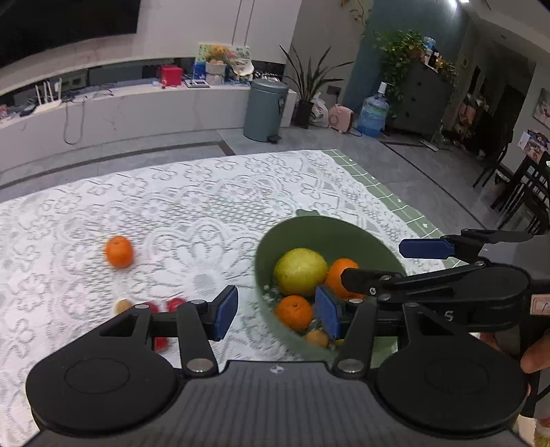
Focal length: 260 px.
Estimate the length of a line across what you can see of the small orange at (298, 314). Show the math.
Physical span ≈ 4.4 cm
Endpoints: (280, 301), (310, 323)
Span in pixels = √((310 − 280)² + (323 − 301)²) = 37 px
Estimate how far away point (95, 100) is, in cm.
108.8
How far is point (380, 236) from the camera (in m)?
0.473
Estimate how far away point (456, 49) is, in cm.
238.4
